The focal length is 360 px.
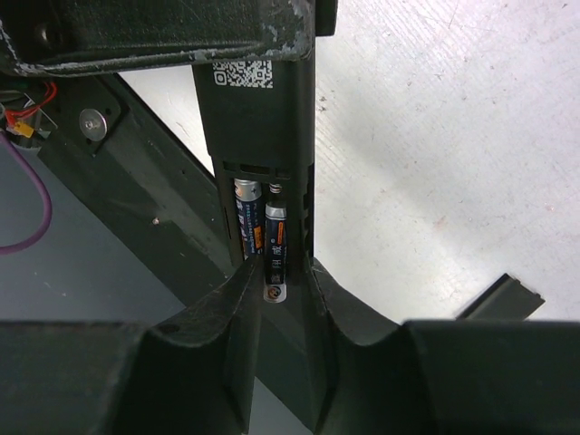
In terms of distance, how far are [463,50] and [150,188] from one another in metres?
0.290

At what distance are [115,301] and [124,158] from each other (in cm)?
18.1

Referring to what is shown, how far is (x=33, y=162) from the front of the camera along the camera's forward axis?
1.230ft

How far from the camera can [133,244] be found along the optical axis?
0.381 m

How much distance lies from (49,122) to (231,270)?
9.11 inches

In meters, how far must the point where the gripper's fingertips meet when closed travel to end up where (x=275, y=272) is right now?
0.005

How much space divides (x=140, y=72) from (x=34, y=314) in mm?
366

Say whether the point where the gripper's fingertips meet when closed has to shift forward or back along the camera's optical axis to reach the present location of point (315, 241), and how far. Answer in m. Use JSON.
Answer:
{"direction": "forward", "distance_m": 0.175}

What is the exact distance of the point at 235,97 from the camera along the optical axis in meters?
0.109

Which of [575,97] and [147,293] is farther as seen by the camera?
[147,293]

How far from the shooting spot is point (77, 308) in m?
0.443

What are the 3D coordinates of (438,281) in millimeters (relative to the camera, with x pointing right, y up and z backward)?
(130, -56, -308)

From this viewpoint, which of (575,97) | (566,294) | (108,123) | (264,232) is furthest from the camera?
(108,123)

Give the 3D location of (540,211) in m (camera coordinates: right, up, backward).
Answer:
(0.190, 0.004, -0.266)

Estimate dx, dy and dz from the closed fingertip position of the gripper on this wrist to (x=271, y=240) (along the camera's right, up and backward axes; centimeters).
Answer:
(-0.4, 0.9, 1.0)

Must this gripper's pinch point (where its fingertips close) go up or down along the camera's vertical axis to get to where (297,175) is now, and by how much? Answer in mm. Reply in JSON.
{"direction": "up", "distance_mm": 33}

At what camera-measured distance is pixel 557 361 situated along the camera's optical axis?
0.104 ft

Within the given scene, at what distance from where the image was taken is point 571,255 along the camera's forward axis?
0.891 ft

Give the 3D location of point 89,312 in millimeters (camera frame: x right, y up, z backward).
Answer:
(-247, -119, -439)

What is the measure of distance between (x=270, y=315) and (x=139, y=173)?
19.4 cm

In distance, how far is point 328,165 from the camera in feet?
0.969

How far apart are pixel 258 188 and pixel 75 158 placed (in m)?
0.309

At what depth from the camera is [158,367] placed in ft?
0.129

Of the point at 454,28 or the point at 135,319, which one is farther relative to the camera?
the point at 135,319

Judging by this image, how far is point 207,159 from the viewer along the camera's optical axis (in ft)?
1.058

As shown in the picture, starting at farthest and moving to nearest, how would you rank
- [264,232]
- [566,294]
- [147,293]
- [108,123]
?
[147,293] → [108,123] → [566,294] → [264,232]

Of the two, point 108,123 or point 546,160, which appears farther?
point 108,123
